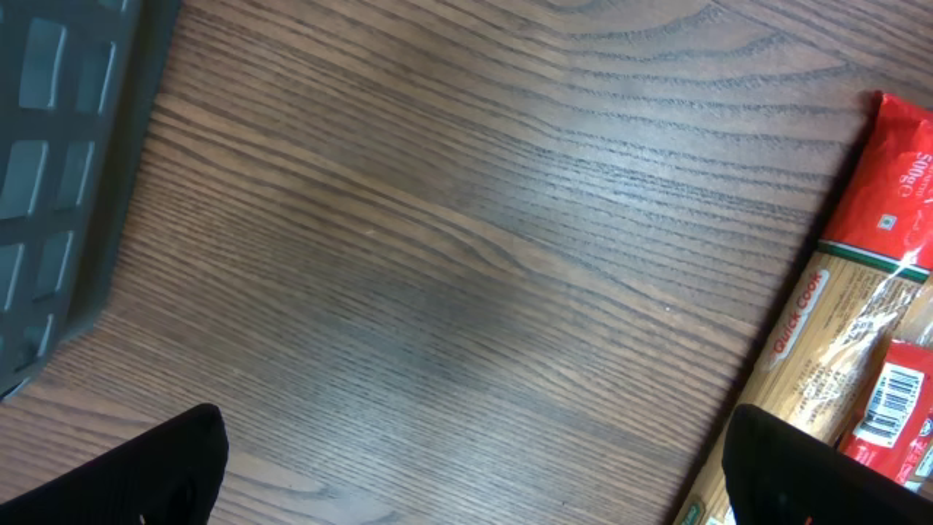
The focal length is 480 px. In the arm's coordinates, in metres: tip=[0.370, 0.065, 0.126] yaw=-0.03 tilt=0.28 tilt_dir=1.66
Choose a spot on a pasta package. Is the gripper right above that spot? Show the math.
Pasta package: at (869, 264)
Where the gripper would land: (476, 285)
Gap right in the image: about 0.162 m
Gap up in the image: about 0.018 m
Image right, in the arm's axes = (cos(yaw), sin(yaw)) = (cos(-0.03), sin(-0.03)) = (1.000, -0.030)
Image up, in the arm's axes = (-sin(yaw), cos(yaw)) = (0.030, 1.000)
Move = gap right * image right + gap up * image up = 0.162 * (1.000, -0.030) + 0.018 * (0.030, 1.000) = (0.163, 0.013) m
New position = tip + move = (0.370, 0.065) + (0.163, 0.013) = (0.533, 0.078) m
Distance to move = sqrt(0.163^2 + 0.013^2) = 0.164 m
Lined up (within 0.02 m)? 0.164 >= 0.02, so no
